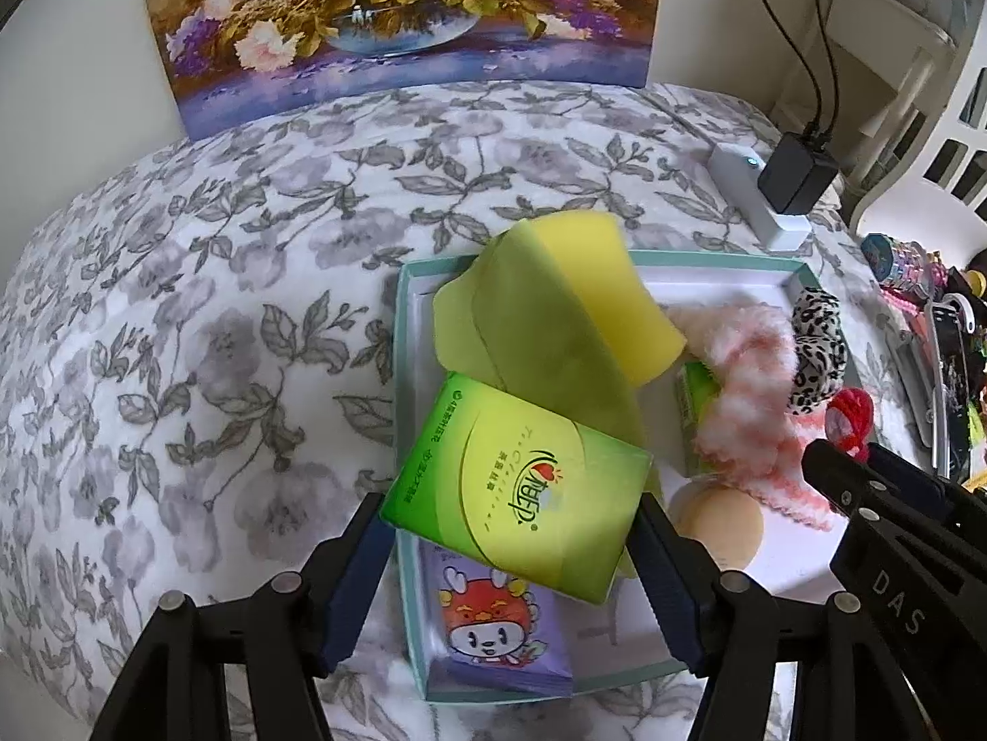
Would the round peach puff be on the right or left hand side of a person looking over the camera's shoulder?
right

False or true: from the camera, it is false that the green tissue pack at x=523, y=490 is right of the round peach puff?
true

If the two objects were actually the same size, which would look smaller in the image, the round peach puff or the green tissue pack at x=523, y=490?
the round peach puff

